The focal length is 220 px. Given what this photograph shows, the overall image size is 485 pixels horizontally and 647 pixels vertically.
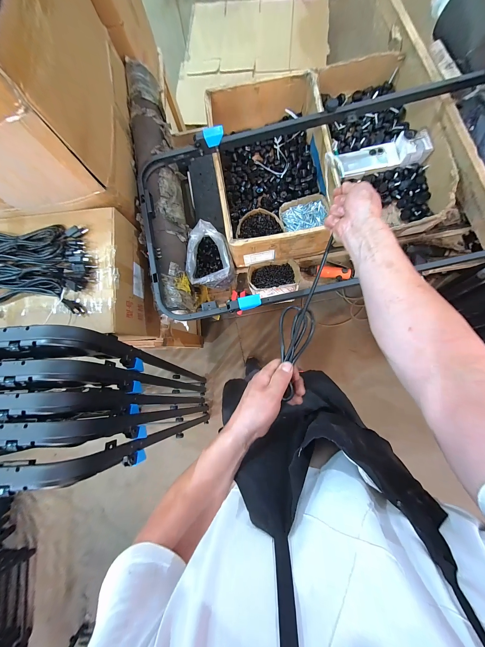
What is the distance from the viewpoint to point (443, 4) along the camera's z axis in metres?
0.736

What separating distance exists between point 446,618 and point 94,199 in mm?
871

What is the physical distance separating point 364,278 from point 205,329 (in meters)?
1.187

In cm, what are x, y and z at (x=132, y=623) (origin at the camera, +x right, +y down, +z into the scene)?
(-10.5, 28.6, 21.4)

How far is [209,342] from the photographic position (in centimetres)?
148.6

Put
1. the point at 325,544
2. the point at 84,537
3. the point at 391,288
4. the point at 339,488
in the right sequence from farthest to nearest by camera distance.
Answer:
1. the point at 84,537
2. the point at 391,288
3. the point at 339,488
4. the point at 325,544

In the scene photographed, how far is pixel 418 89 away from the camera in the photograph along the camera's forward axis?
27.26 inches

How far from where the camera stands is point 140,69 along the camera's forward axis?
71.9 cm

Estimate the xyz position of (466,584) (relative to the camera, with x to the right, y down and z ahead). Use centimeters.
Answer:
(16.8, 19.6, 16.9)

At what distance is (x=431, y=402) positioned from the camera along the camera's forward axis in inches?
10.31

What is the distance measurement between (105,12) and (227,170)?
493 millimetres

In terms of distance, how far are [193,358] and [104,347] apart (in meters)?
0.962

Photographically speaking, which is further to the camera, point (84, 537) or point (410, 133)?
point (84, 537)

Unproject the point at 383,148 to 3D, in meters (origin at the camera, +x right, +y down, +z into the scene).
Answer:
(0.473, -0.586, 0.750)

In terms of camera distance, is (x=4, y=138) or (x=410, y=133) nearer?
(x=4, y=138)

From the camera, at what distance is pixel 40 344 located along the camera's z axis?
0.457 metres

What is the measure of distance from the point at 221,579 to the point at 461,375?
1.056 feet

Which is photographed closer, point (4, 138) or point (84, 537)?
point (4, 138)

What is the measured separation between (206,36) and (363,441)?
2467 mm

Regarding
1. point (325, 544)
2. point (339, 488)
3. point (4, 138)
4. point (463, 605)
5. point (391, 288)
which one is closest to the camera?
point (463, 605)

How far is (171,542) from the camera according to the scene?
0.312 meters

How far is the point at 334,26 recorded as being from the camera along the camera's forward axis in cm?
150.6

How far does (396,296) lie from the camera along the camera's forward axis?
1.049 ft
